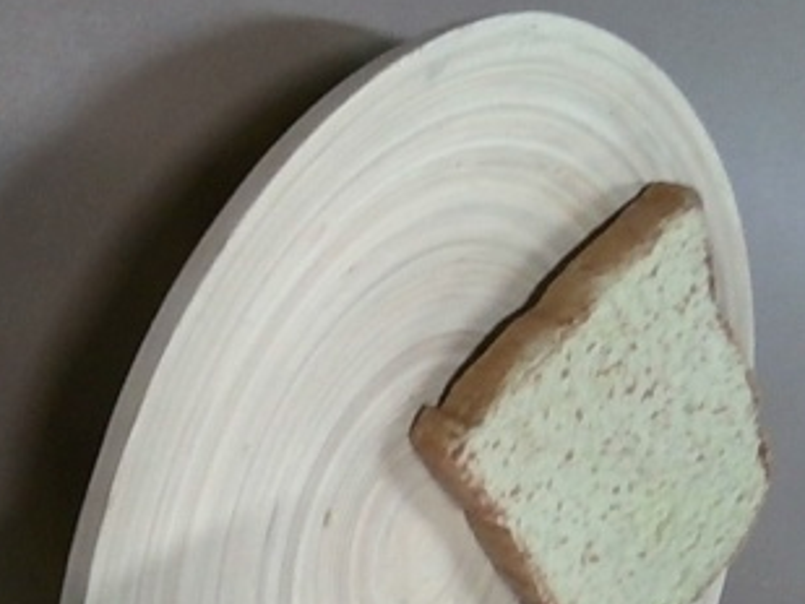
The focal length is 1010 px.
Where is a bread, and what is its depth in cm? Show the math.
Location: (595, 443)
Opposite edges: (495, 567), (727, 335)
Apparent size = √((727 - 495)² + (567 - 335)²) = 328 px
Real size ≈ 11.0 cm
Depth = focal length × real size / apparent size = 1010 × 11.0 / 328 = 33.9 cm
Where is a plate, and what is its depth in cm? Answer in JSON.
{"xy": [282, 594], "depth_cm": 26.9}
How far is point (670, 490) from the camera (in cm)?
34.4
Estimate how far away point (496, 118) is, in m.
0.26
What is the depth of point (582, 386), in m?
0.31
